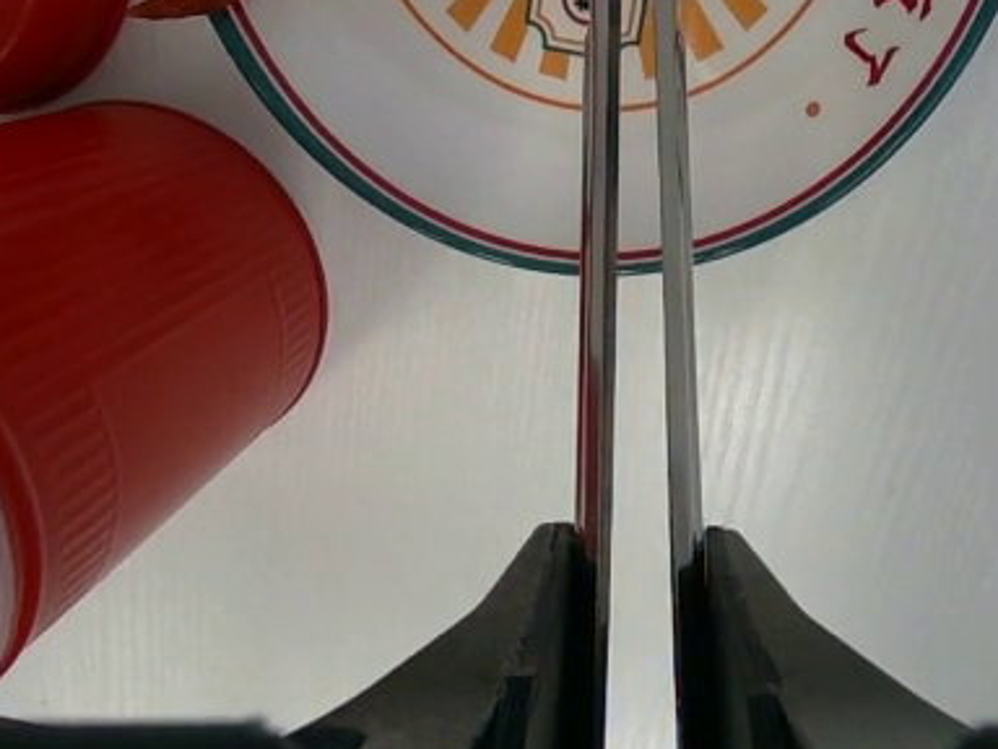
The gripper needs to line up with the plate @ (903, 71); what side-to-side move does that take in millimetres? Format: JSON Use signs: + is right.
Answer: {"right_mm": 61}
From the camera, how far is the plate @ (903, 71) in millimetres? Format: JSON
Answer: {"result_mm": 239}
